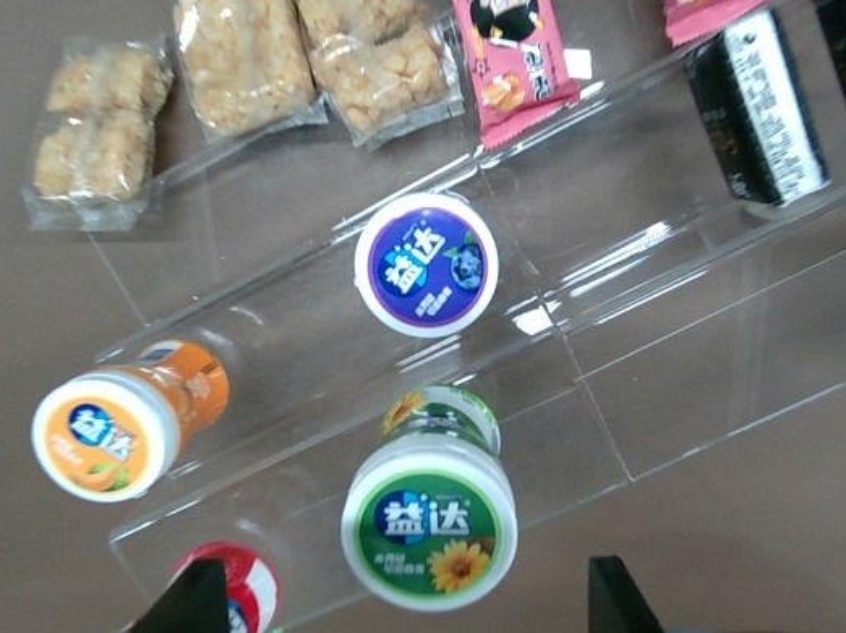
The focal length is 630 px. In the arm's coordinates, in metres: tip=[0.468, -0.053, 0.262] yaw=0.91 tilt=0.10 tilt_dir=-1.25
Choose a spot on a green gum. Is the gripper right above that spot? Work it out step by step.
Green gum: at (431, 520)
Where the gripper would land: (427, 501)
Error right in the image ≈ 0.001 m
Error up in the image ≈ -0.007 m
Image right, in the arm's axes = (cos(yaw), sin(yaw)) = (cos(0.91), sin(0.91)) = (0.614, 0.790)
Image up, in the arm's axes = (-sin(yaw), cos(yaw)) = (-0.790, 0.614)
Move = error right * image right + error up * image up = 0.001 * (0.614, 0.790) + (-0.007) * (-0.790, 0.614) = (0.006, -0.004) m
Target = tip + move = (0.468, -0.053) + (0.006, -0.004) = (0.474, -0.057) m
Distance to move = sqrt(0.006^2 + (-0.004)^2) = 0.007 m
Lined up (within 0.02 m)? 0.007 < 0.02, so yes
